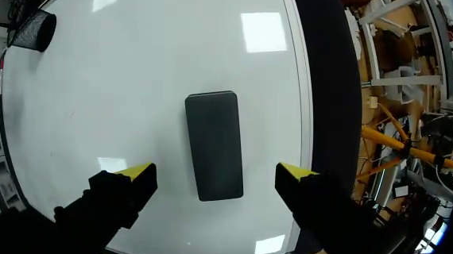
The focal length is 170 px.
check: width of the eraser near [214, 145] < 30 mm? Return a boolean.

False

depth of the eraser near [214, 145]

5.9 in

